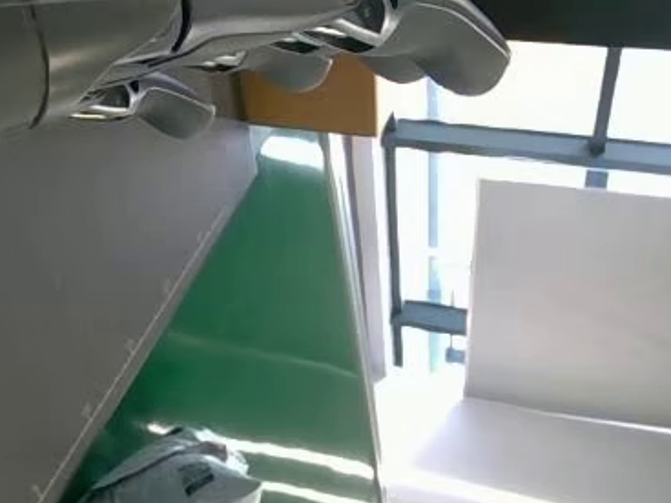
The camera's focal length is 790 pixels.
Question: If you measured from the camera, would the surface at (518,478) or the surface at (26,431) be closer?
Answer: the surface at (26,431)

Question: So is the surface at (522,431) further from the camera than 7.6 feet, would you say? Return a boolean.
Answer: true

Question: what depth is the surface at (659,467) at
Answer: 11.9 feet

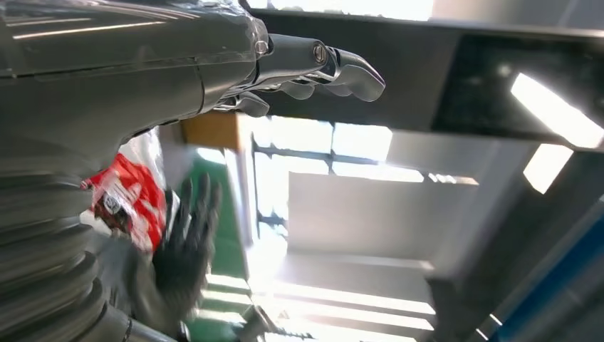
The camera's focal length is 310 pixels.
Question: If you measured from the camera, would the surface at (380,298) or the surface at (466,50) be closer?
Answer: the surface at (466,50)

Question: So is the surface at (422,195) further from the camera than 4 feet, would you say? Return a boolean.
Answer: true

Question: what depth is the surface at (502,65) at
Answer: 1.2 feet

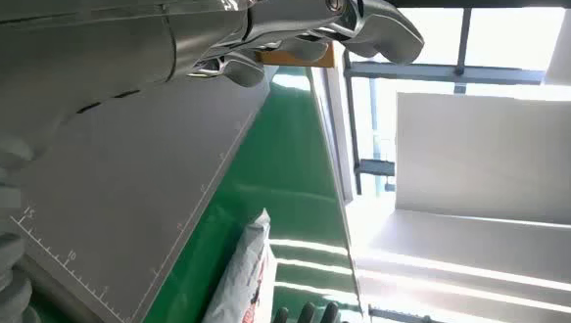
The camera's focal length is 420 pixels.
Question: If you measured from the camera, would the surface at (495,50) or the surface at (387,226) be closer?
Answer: the surface at (495,50)

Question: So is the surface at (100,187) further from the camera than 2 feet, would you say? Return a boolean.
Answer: false

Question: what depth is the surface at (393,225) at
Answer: 12.7 feet

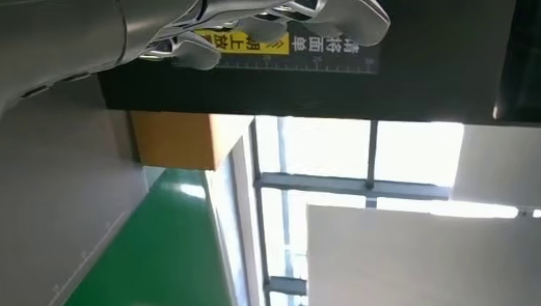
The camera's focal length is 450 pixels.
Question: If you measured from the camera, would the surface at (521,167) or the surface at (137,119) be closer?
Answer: the surface at (137,119)

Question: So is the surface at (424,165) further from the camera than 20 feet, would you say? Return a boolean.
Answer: false

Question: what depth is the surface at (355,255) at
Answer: 10.8 feet

